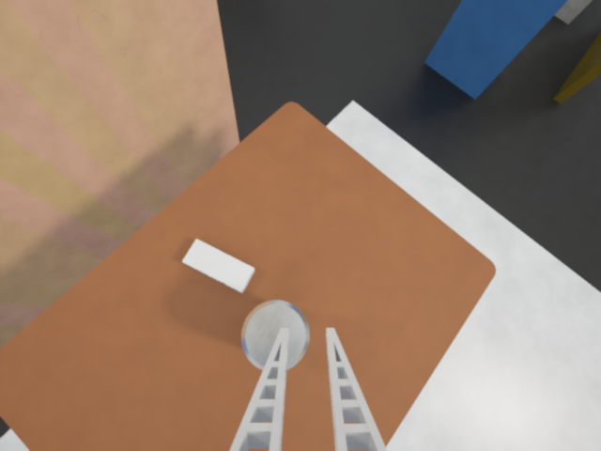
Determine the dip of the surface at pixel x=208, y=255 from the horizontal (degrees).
0 deg.
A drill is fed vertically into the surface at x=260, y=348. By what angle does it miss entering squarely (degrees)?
0 deg.
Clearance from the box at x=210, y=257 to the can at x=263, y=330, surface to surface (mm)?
33 millimetres.
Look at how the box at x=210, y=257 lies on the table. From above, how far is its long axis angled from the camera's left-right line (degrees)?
26 deg.
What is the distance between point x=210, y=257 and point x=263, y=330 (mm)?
154 millimetres.
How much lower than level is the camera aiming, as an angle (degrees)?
72 deg.
